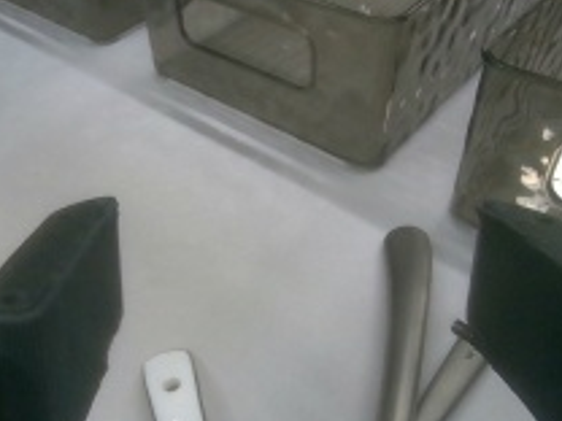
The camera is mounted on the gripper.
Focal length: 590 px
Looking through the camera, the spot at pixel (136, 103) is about 31.9 cm away.
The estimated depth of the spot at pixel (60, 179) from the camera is 27.5 cm.
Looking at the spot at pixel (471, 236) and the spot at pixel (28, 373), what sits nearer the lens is the spot at pixel (28, 373).
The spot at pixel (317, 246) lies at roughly 24.5 cm from the camera.
